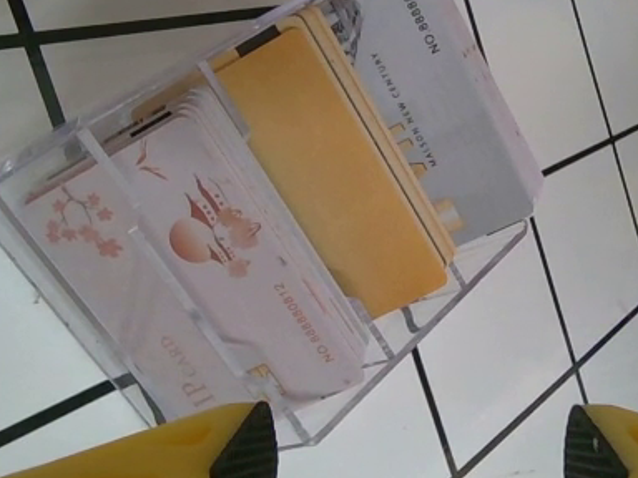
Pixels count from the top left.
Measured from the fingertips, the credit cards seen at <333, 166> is 10 centimeters away.
